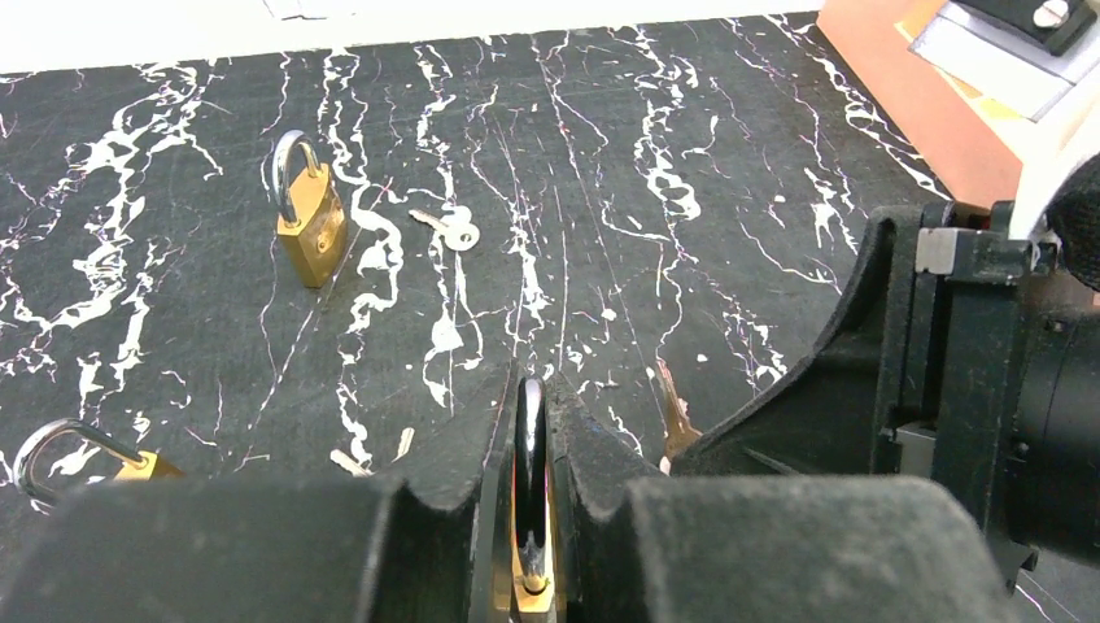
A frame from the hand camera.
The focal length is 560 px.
Q1. Estimate the actual length of the padlock at (310, 227). I need it in cm. A rough figure will do.
A1. 7 centimeters

Q2. How much distance lies between the key at (459, 234) and the padlock at (310, 227), point to point (cm)? A rough figure will do.
A2. 8 centimeters

Q3. Compare the depth of the key at (459, 234) and the padlock at (310, 227); which is closer to the camera?
A3. The padlock

